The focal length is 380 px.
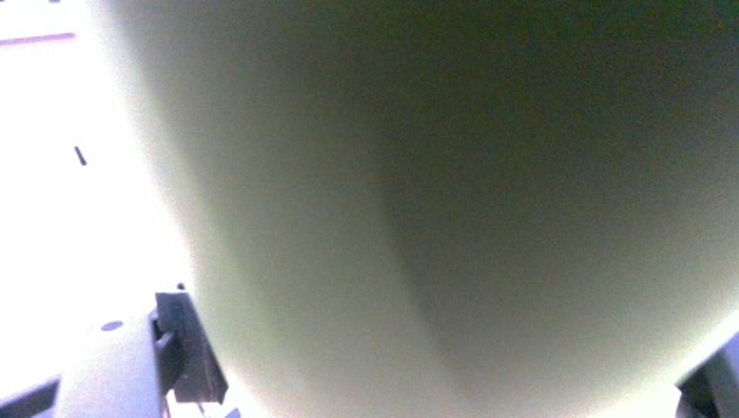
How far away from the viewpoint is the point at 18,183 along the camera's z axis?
1485 millimetres

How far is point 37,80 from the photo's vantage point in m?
1.221

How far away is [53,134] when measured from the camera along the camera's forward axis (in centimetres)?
128.4

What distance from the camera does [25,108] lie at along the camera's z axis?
121.8 cm

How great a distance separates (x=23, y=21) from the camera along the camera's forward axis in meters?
1.153

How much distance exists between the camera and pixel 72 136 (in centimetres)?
132.3

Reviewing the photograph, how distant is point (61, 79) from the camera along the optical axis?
1.261 m

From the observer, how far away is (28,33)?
1171 mm
